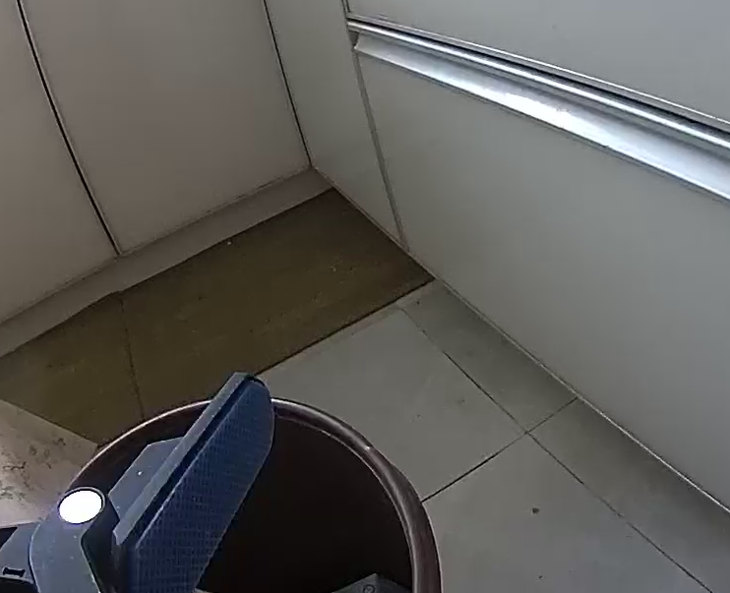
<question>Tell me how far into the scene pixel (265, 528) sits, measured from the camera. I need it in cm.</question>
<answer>45</answer>
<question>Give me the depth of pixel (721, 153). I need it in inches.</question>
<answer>10</answer>
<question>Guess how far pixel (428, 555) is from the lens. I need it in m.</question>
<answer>0.27</answer>
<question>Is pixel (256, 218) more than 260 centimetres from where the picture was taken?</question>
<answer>No</answer>
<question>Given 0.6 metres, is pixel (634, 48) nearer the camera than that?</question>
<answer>Yes</answer>
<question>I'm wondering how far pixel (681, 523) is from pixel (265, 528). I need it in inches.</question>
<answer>15</answer>
